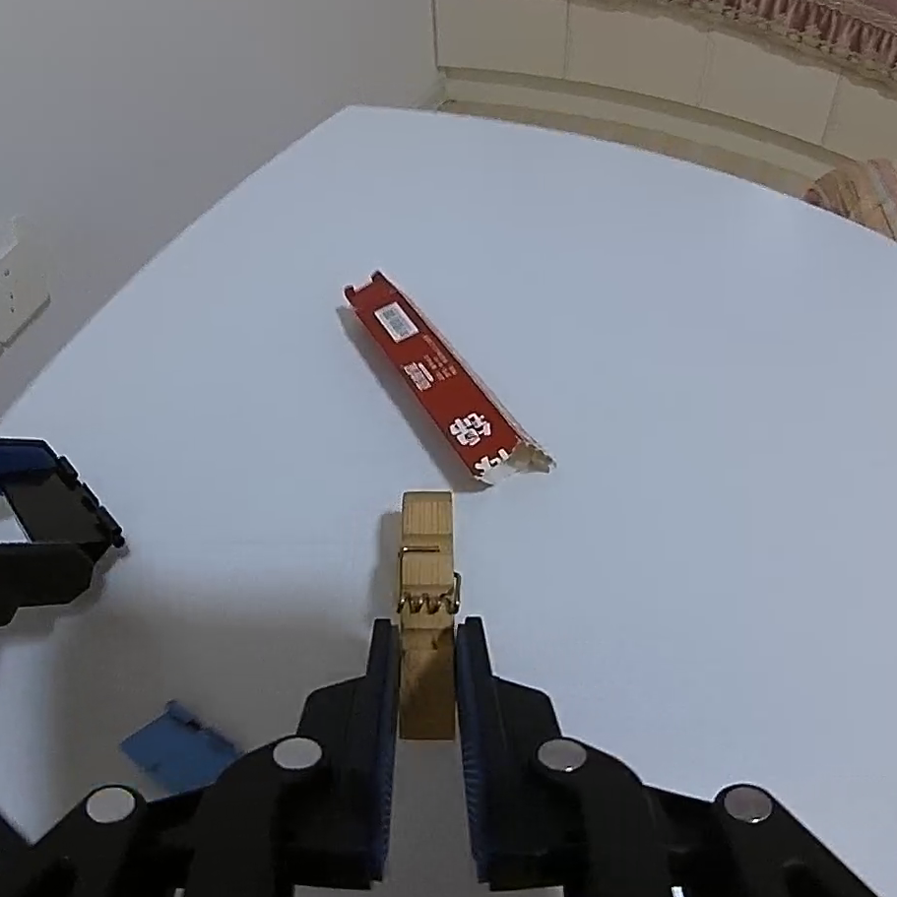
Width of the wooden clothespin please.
about 1.3 centimetres

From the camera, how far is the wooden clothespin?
about 13.3 centimetres

